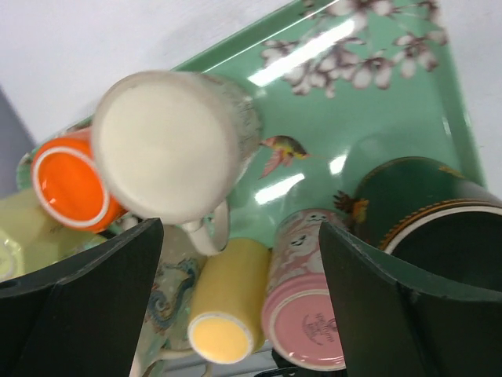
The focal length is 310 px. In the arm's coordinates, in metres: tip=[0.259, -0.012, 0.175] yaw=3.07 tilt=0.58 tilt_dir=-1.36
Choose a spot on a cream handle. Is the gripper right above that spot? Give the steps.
Cream handle: at (209, 247)
Spot straight below the gripper: (276, 156)
Gap right in the picture ≈ -0.042 m
Gap up in the picture ≈ -0.056 m
Picture right, in the arm's axes = (cos(yaw), sin(yaw)) = (cos(3.07), sin(3.07)) = (-0.997, 0.072)
Picture up, in the arm's axes = (-sin(yaw), cos(yaw)) = (-0.072, -0.997)
Move = gap right × picture right + gap up × picture up = -0.042 × (-0.997, 0.072) + (-0.056) × (-0.072, -0.997) = (0.046, 0.053) m
New position = tip + move = (0.259, -0.012) + (0.046, 0.053) = (0.305, 0.041) m
Distance to move = √(0.046² + 0.053²) = 0.070 m
Lined up (within 0.02 m)? 0.070 ≥ 0.02, so no
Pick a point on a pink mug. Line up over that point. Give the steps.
Pink mug: at (299, 323)
Spot straight below the gripper: (276, 156)
Gap right in the picture ≈ 0.032 m
Gap up in the picture ≈ -0.095 m
Picture right, in the arm's axes = (cos(yaw), sin(yaw)) = (cos(3.07), sin(3.07)) = (-0.997, 0.072)
Picture up, in the arm's axes = (-sin(yaw), cos(yaw)) = (-0.072, -0.997)
Move = gap right × picture right + gap up × picture up = 0.032 × (-0.997, 0.072) + (-0.095) × (-0.072, -0.997) = (-0.025, 0.097) m
New position = tip + move = (0.259, -0.012) + (-0.025, 0.097) = (0.234, 0.085) m
Distance to move = √((-0.025)² + 0.097²) = 0.100 m
Lined up already (within 0.02 m)? 0.100 ≥ 0.02, so no
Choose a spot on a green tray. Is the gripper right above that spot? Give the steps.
Green tray: at (370, 97)
Spot straight below the gripper: (276, 156)
Gap right in the picture ≈ 0.080 m
Gap up in the picture ≈ 0.056 m
Picture right, in the arm's axes = (cos(yaw), sin(yaw)) = (cos(3.07), sin(3.07)) = (-0.997, 0.072)
Picture up, in the arm's axes = (-sin(yaw), cos(yaw)) = (-0.072, -0.997)
Move = gap right × picture right + gap up × picture up = 0.080 × (-0.997, 0.072) + 0.056 × (-0.072, -0.997) = (-0.084, -0.050) m
New position = tip + move = (0.259, -0.012) + (-0.084, -0.050) = (0.175, -0.062) m
Distance to move = √((-0.084)² + (-0.050)²) = 0.098 m
Lined up (within 0.02 m)? 0.098 ≥ 0.02, so no
